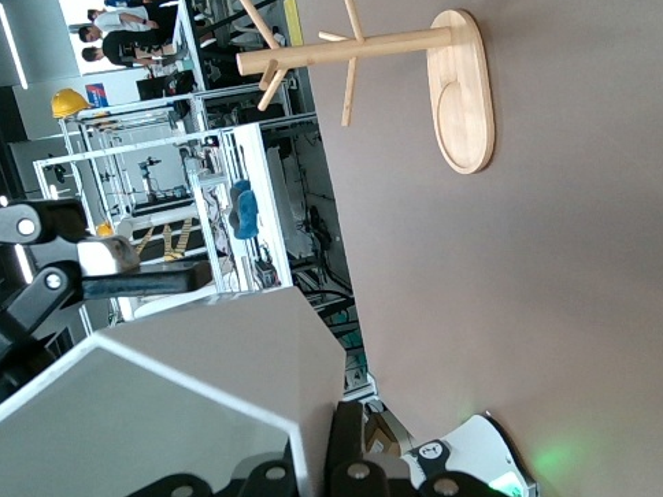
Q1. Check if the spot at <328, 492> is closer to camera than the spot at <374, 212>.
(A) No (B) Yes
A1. (B) Yes

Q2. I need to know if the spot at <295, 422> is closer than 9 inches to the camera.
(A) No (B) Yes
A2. (B) Yes

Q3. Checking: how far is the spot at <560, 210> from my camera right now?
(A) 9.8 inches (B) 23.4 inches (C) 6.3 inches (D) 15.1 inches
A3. (B) 23.4 inches

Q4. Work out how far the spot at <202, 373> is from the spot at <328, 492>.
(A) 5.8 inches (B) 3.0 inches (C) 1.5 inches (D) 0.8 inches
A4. (C) 1.5 inches

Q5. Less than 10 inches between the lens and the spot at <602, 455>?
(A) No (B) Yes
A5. (A) No

